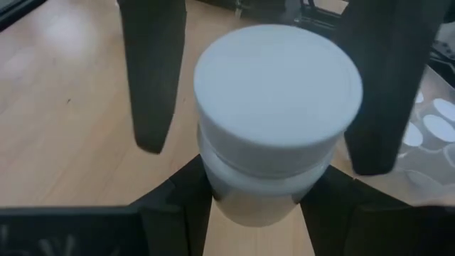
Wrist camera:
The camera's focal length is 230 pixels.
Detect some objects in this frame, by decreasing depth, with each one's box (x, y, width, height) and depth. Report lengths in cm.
1. clear plastic container: [352, 68, 103, 138]; 26.6 cm
2. white round cap: [423, 114, 32, 28]; 25.1 cm
3. clear plastic container: [198, 129, 135, 98]; 6.7 cm
4. white round cap: [194, 25, 169, 151]; 4.9 cm

